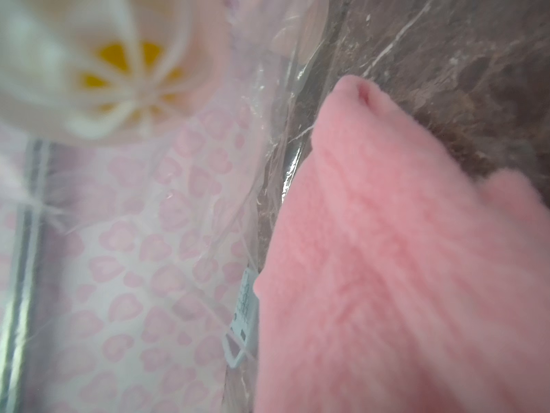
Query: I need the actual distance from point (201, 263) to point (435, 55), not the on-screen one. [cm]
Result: 55
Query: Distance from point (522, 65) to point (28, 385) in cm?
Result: 78
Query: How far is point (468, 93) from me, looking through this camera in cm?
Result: 13
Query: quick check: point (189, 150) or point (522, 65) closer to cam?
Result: point (522, 65)
